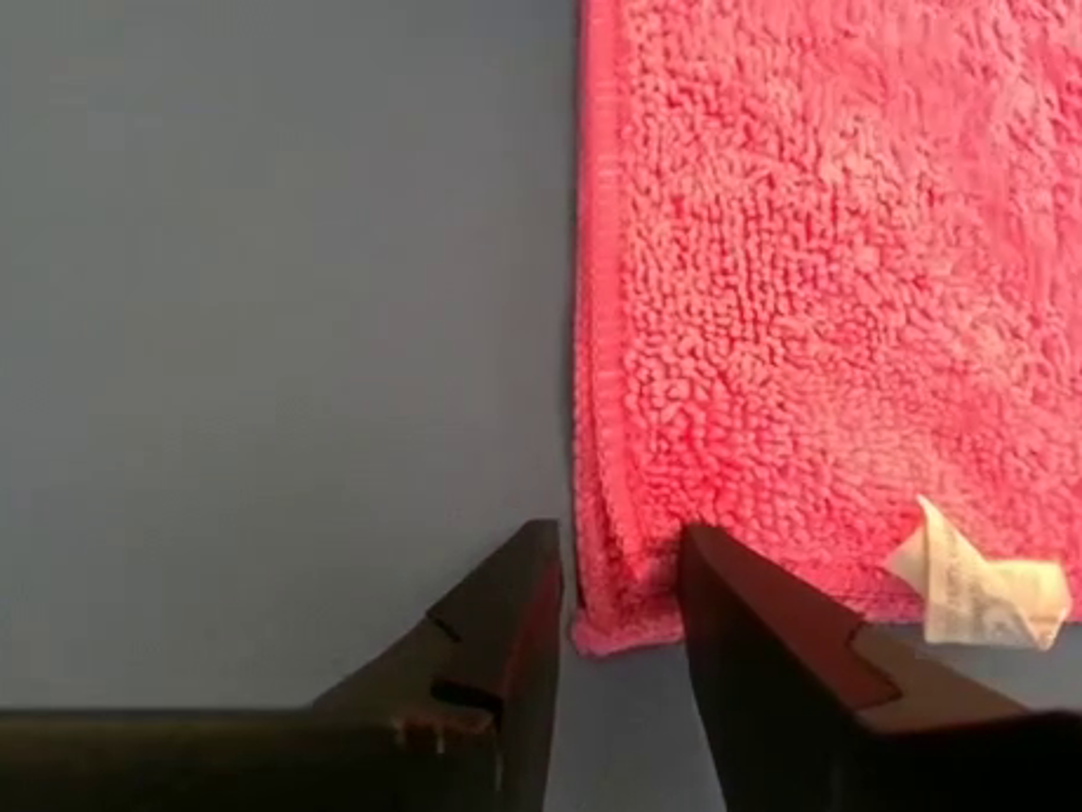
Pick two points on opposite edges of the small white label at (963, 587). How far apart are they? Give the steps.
Real size ≈ 2.7 cm
Edges: (894, 553), (1056, 634)
Apparent size = √((1056 − 894)² + (634 − 553)²) = 181 px
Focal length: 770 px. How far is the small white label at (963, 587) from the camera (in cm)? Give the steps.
Depth = focal length × real size / apparent size = 770 × 2.7 / 181 = 11.5 cm
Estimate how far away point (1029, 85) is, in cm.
13.7
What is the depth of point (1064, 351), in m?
0.128
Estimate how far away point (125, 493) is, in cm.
10.6
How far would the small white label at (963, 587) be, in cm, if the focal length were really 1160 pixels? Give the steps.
Depth = focal length × real size / apparent size = 1160 × 2.7 / 181 = 17.3 cm
